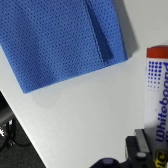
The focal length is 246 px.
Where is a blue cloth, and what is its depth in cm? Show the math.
Pixel: (54, 40)
Edges: (0, 45), (115, 8)
Size in the image = √((115 - 0)² + (45 - 8)²) = 121 px
Real size ≈ 12.9 cm
Depth = focal length × real size / size in the image = 246 × 12.9 / 121 = 26.2 cm
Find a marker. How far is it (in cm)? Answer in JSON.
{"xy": [160, 97], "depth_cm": 14.9}
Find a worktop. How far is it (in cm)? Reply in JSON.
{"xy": [94, 110], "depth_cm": 29.8}
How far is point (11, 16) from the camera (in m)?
0.258
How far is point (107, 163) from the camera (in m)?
0.118
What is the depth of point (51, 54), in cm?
27.0
